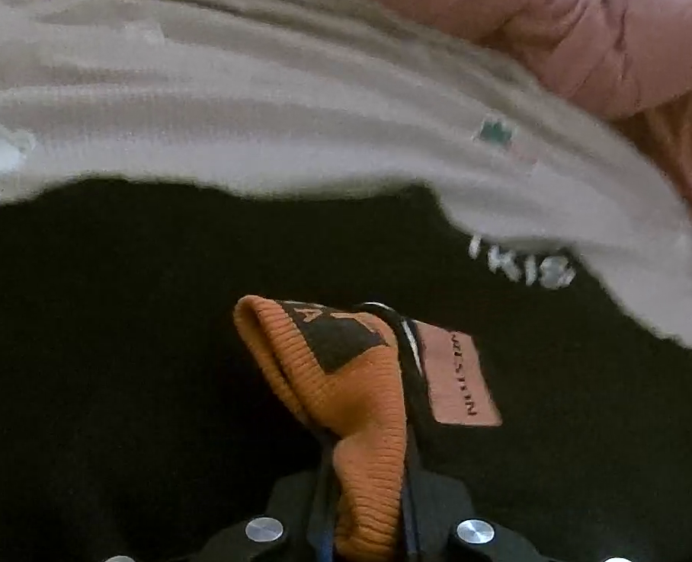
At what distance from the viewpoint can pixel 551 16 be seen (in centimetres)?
41.9

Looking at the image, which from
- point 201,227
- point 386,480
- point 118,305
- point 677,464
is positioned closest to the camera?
point 386,480

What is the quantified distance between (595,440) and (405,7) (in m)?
0.410

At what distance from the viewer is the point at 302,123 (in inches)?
10.78

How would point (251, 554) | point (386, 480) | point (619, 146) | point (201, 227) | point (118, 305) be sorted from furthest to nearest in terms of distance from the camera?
point (619, 146) > point (201, 227) > point (118, 305) > point (386, 480) > point (251, 554)

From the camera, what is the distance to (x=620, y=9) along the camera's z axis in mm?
417

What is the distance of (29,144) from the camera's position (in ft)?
0.613

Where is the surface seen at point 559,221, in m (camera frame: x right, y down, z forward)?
(0.164, -0.049, 0.336)

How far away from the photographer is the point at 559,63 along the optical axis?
1.431ft

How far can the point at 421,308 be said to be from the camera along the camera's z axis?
0.210m

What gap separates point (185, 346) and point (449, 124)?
296 millimetres

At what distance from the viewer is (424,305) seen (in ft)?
0.698

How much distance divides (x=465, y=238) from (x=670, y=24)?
0.433 metres

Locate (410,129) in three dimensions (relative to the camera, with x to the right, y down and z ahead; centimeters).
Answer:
(4.4, -10.8, 31.9)

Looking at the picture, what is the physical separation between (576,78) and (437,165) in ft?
0.902

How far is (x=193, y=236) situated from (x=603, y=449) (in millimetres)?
213

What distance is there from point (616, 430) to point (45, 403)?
10.03 inches

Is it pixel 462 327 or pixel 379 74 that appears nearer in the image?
pixel 462 327

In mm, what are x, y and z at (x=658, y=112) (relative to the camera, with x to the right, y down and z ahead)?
(424, -247, 516)

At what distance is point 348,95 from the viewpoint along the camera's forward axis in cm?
32.2

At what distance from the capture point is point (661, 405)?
24.0cm

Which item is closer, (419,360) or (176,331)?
(176,331)

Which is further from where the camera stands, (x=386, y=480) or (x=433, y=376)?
(x=433, y=376)
